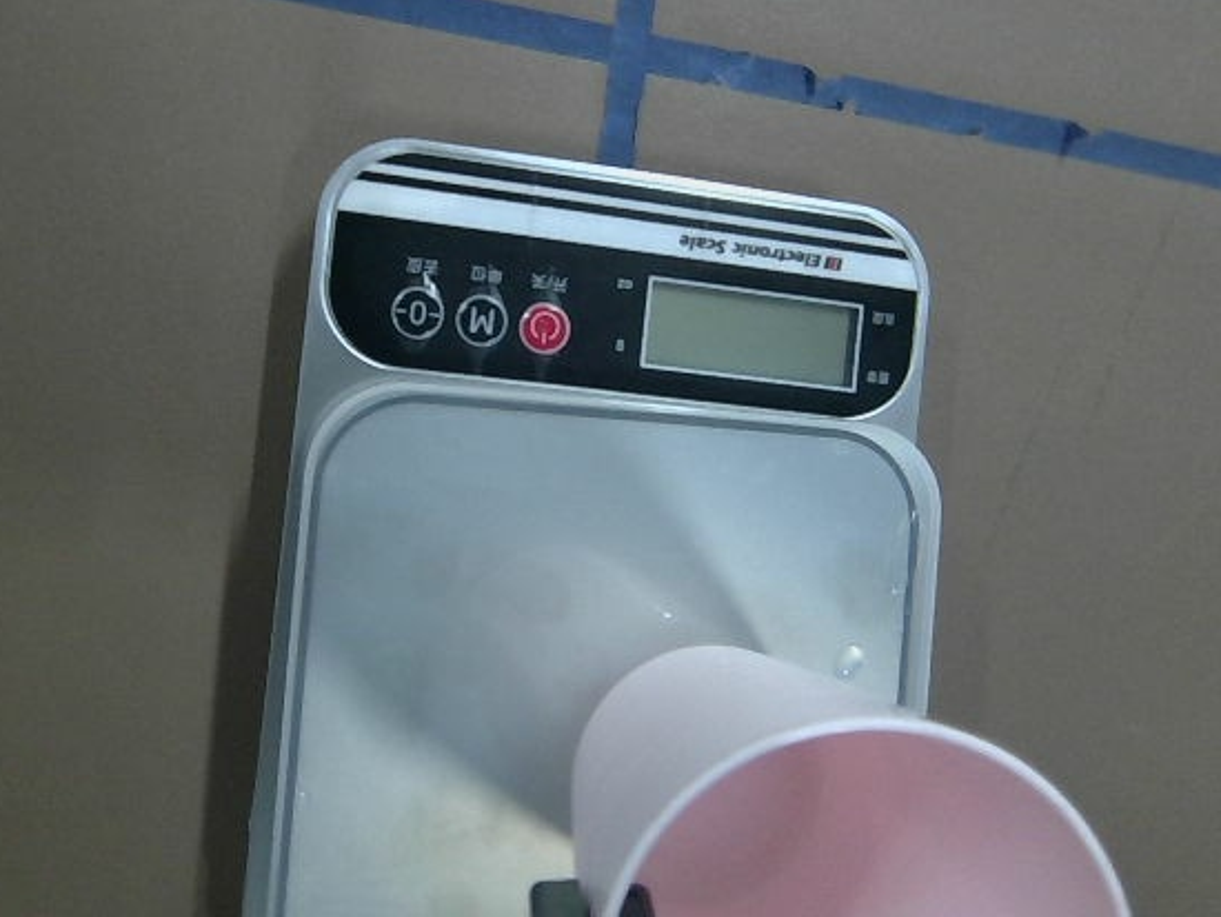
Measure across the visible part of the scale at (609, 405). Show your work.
Real size ≈ 14.7 cm
Edges: (288, 523), (930, 593)
Apparent size = √((930 − 288)² + (593 − 523)²) = 646 px
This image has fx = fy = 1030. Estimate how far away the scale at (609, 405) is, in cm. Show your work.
Depth = focal length × real size ÷ apparent size = 1030 × 14.7 ÷ 646 = 23.4 cm
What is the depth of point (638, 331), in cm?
23.9
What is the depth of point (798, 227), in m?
0.247
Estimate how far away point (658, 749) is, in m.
0.186
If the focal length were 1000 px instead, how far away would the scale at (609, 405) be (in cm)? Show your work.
Depth = focal length × real size ÷ apparent size = 1000 × 14.7 ÷ 646 = 22.8 cm
